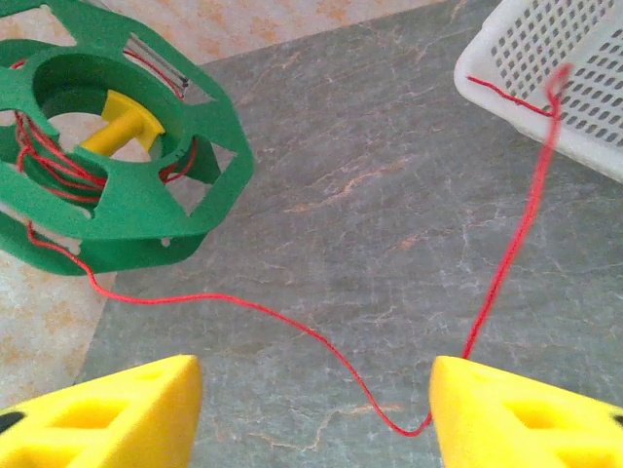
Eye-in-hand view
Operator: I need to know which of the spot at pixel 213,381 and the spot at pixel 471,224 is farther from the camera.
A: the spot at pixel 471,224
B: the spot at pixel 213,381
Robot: B
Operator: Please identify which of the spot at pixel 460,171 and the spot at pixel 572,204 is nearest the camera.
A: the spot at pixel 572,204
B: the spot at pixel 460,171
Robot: A
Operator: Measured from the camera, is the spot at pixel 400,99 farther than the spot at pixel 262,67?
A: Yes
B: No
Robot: B
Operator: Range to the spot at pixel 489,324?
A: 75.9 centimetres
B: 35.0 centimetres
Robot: B
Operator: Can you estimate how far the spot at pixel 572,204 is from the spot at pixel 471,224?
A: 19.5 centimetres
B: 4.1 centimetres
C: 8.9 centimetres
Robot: C
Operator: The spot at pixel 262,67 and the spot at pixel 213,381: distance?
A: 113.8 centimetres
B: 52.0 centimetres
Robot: B
